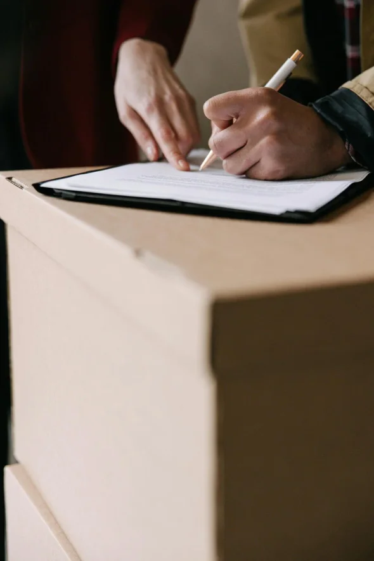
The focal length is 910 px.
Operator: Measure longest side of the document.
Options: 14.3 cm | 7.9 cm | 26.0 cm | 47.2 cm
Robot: 26.0 cm
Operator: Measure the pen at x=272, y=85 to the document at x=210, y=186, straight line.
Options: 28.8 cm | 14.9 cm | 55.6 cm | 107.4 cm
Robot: 14.9 cm
